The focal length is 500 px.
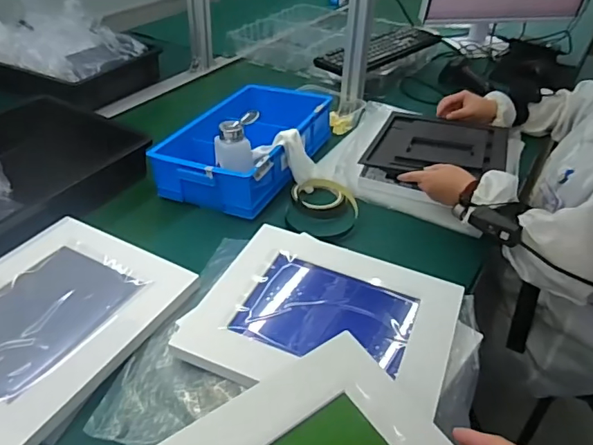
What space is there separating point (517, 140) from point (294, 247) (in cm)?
56.3

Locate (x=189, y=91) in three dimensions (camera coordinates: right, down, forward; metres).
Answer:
(-0.269, -0.333, 1.284)

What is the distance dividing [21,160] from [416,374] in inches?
34.73

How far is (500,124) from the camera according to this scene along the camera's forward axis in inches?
41.00

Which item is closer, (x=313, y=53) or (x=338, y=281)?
(x=338, y=281)

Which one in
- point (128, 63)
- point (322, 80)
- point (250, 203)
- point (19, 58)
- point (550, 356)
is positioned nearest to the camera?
point (250, 203)

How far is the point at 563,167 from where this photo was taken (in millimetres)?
861

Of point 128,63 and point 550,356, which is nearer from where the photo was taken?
point 550,356

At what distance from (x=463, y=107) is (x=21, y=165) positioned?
91.3 centimetres

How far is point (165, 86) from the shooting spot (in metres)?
1.282

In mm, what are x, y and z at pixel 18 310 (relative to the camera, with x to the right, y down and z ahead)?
(-344, 109, 628)

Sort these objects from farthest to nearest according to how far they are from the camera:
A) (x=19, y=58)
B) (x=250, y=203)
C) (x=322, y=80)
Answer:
(x=322, y=80), (x=19, y=58), (x=250, y=203)

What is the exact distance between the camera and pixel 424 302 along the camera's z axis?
0.642 metres

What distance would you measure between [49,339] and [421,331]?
44.4cm

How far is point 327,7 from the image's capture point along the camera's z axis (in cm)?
160.5

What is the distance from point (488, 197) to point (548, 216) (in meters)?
0.087

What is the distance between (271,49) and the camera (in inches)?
54.78

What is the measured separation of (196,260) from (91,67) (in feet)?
1.950

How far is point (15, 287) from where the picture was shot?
654 mm

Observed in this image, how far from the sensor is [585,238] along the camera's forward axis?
0.636 meters

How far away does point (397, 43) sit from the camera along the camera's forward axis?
127.6 centimetres

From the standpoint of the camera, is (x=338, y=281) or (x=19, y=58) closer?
(x=338, y=281)

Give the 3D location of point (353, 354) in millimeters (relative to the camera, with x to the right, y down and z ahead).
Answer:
(56, 130, 494)
